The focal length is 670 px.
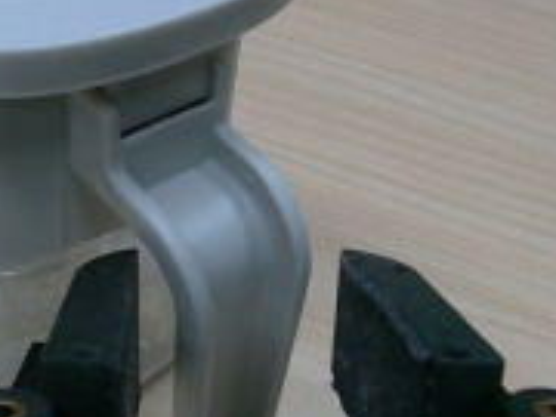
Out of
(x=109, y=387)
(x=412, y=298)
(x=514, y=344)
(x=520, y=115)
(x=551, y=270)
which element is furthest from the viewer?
(x=520, y=115)

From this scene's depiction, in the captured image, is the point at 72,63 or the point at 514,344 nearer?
the point at 72,63

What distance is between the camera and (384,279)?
9.3cm

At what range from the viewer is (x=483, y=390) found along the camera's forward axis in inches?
2.95

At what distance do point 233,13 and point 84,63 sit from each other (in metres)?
0.019

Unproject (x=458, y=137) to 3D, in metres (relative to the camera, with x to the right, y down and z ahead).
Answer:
(0.069, -0.027, 0.276)

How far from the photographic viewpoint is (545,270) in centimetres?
23.2

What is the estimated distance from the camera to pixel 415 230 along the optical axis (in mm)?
234

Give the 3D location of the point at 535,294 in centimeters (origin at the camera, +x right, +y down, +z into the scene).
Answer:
(8.0, 2.8, 22.3)

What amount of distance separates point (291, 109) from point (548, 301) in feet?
0.377

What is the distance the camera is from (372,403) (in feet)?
0.288

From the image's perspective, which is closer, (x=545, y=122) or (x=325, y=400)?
(x=325, y=400)

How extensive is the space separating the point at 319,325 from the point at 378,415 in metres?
0.111

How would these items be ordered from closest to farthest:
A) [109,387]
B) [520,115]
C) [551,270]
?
[109,387]
[551,270]
[520,115]

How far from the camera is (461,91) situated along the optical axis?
0.300 metres

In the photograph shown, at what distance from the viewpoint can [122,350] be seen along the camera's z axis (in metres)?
0.072

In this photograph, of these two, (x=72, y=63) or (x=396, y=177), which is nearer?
(x=72, y=63)

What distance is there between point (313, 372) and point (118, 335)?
11.9 cm

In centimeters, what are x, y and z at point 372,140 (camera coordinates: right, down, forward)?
(3.4, -2.5, 26.4)

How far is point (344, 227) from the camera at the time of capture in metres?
0.229

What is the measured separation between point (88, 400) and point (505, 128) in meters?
0.249

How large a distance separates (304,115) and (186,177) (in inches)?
7.09

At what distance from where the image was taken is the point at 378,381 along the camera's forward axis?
0.086 metres
